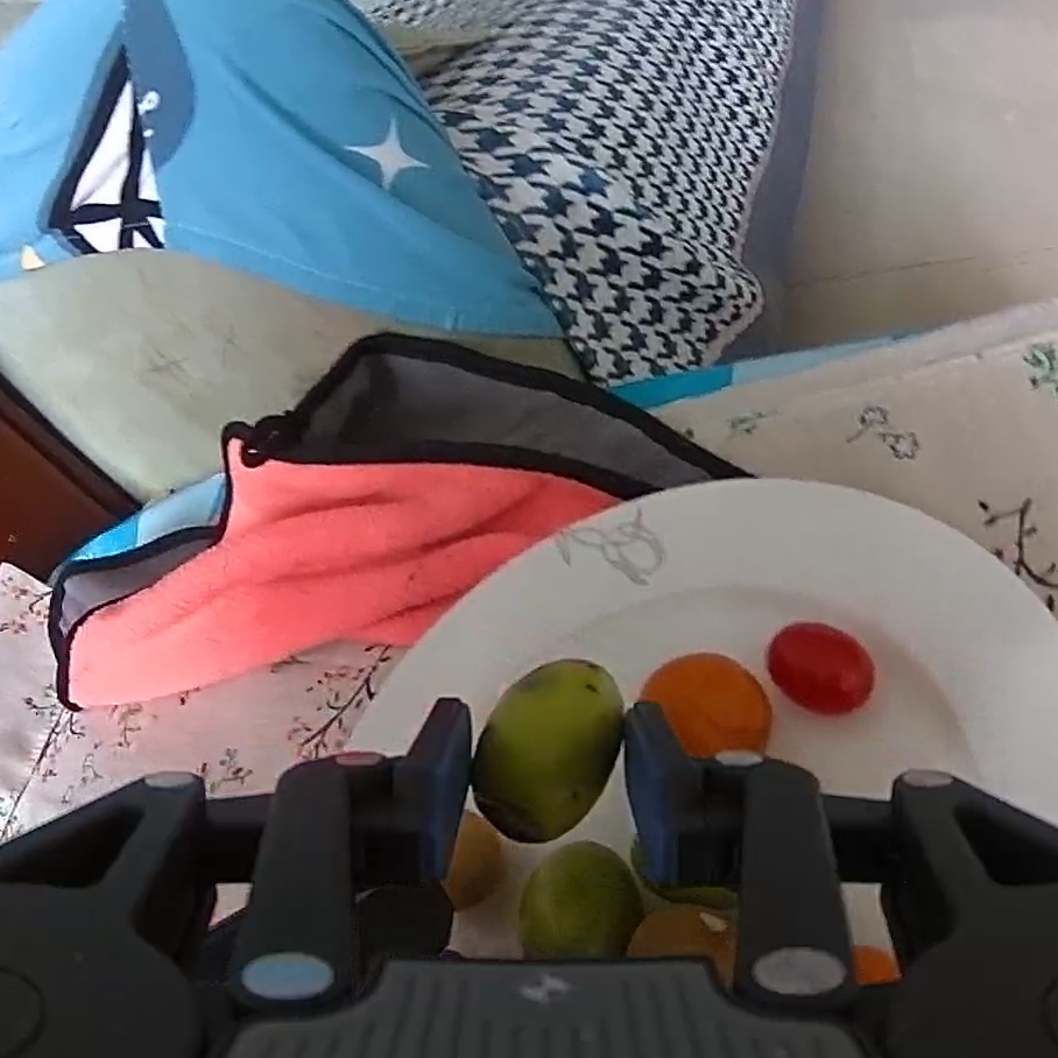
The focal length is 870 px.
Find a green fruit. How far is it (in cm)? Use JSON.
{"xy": [549, 742], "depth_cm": 12.2}
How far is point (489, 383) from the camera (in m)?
0.327
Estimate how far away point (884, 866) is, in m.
0.084
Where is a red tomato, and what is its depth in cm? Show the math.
Pixel: (819, 667)
Opposite edges: (807, 710), (834, 627)
Apparent size = sqrt((834 - 807)^2 + (710 - 627)^2) = 87 px
Real size: about 2.0 cm
Depth = focal length * real size / apparent size = 870 * 2.0 / 87 = 20.0 cm
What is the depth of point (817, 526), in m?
0.215
